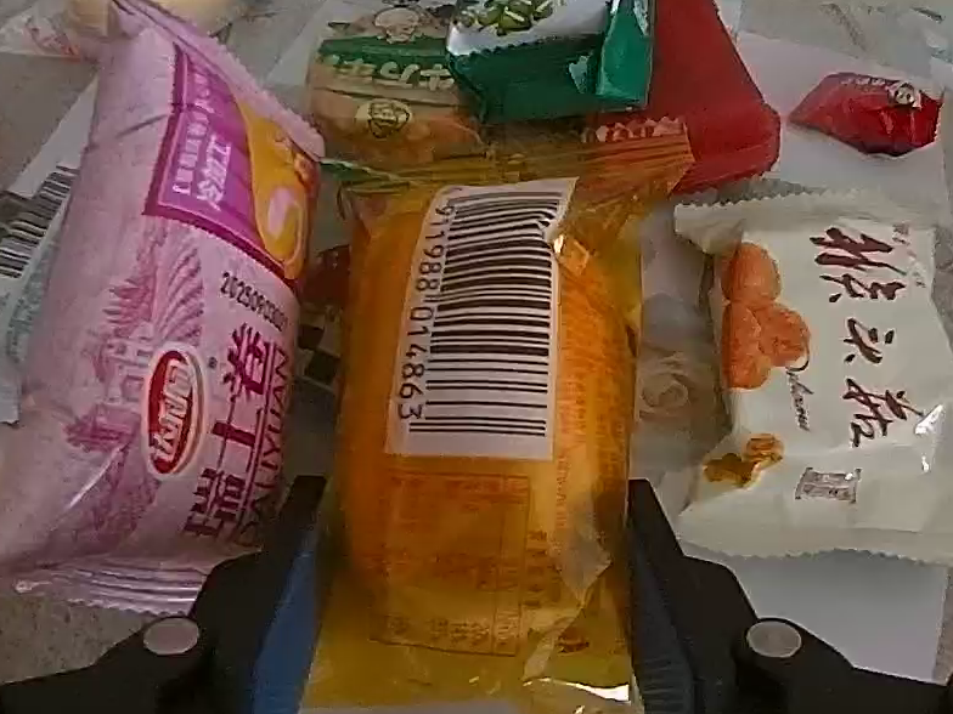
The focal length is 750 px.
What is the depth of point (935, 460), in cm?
12.1
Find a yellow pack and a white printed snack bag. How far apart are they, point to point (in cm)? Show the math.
Yellow pack: pixel (494, 278), depth ≈ 11.4 cm
White printed snack bag: pixel (845, 448), depth ≈ 12.2 cm
Difference in the image plane ≈ 7.2 cm
Depth difference = 12.2 - 11.4 = 0.8 cm
Straight-line distance = √(difference in the image plane² + depth difference²) = √(7.2² + 0.8²) = 7.2 cm
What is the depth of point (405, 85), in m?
0.179
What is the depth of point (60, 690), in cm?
6.9
